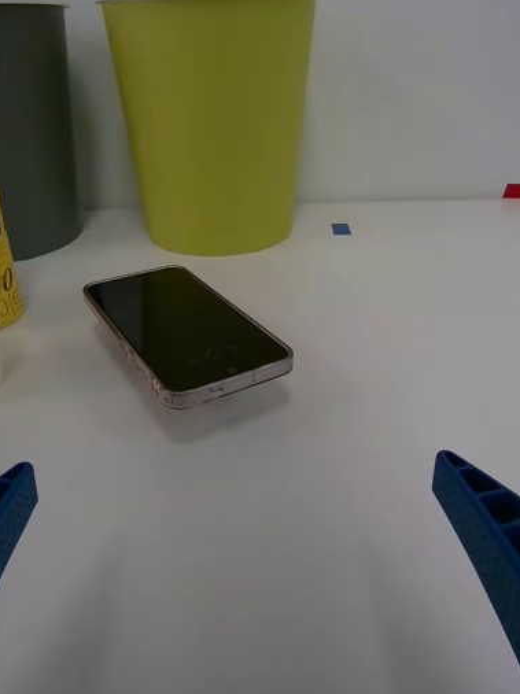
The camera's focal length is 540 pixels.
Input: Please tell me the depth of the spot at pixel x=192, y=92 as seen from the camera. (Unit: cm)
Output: 44.4
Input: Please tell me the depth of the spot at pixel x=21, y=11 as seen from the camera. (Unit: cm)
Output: 42.4
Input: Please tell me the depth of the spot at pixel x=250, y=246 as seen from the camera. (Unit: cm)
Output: 53.8
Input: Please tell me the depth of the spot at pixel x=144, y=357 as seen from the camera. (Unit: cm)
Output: 30.0
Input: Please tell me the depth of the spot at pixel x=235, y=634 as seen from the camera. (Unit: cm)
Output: 20.7
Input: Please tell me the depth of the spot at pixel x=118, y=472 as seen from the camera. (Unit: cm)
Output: 27.8
